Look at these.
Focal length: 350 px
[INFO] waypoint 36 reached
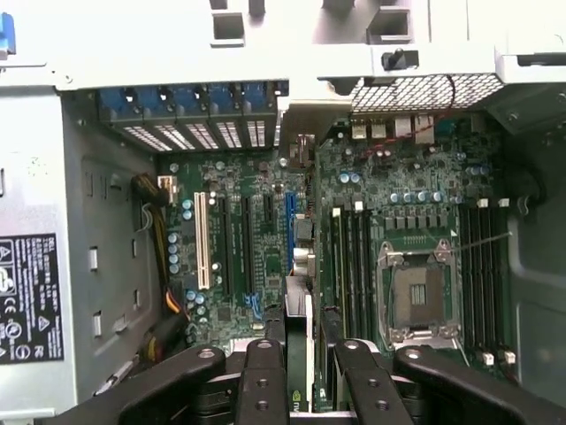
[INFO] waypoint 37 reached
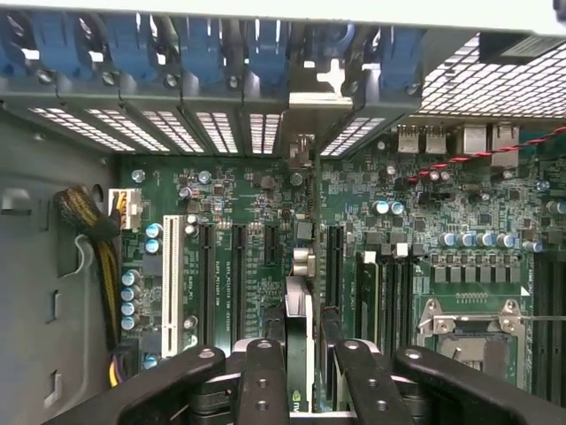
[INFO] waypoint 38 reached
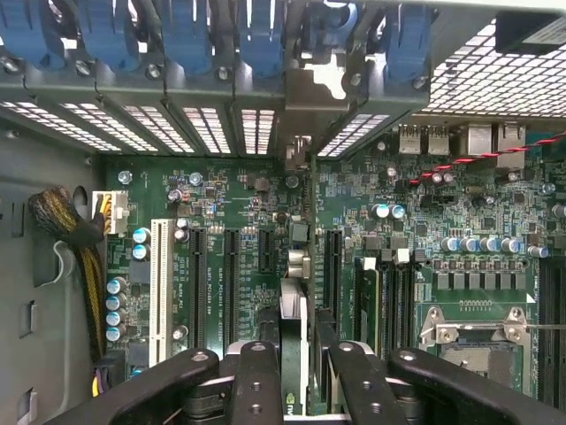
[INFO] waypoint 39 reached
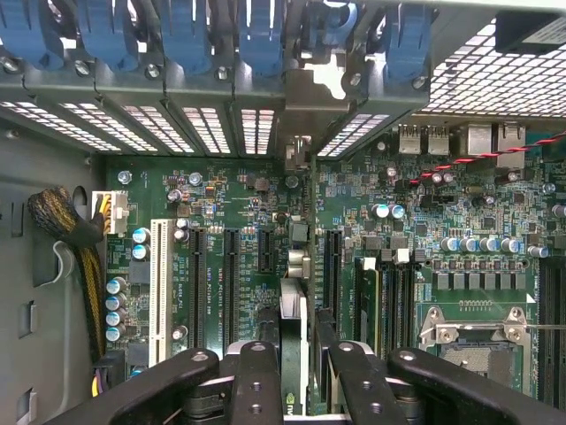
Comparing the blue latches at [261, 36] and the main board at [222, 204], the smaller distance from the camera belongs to the blue latches.
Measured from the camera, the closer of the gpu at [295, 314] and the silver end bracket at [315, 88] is the silver end bracket.
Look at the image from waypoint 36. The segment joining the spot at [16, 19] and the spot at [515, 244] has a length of 41.3cm.
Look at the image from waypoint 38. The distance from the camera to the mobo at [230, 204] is 21.2cm.
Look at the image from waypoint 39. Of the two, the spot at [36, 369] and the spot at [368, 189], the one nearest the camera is the spot at [36, 369].
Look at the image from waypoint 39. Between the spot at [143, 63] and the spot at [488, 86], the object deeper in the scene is the spot at [488, 86].
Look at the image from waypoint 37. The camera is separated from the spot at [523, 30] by 8.1cm.
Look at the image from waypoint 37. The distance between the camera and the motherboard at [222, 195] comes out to 22.3cm.
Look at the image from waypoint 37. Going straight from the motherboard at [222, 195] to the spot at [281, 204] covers 3.8cm.
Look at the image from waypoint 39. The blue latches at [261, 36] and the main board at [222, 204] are 13.1cm apart.
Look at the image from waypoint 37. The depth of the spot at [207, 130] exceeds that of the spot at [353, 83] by 3.8cm.
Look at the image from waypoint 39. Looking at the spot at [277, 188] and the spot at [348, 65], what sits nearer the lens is the spot at [348, 65].
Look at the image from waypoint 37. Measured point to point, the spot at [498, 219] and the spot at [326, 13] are 21.5cm apart.
